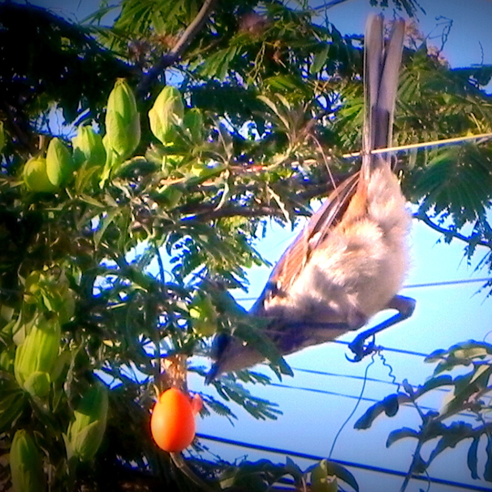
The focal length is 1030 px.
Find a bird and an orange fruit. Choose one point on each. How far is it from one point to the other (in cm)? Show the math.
Bird: at (342, 240), depth ≈ 75.8 cm
Orange fruit: at (173, 421), depth ≈ 63.2 cm
Difference across the image ≈ 15.7 cm
Depth difference = 75.8 - 63.2 = 12.6 cm
Straight-line distance = √(difference across the image² + depth difference²) = √(15.7² + 12.6²) = 20.1 cm
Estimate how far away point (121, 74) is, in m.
0.772
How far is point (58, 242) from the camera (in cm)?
65.0
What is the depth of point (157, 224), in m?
0.640
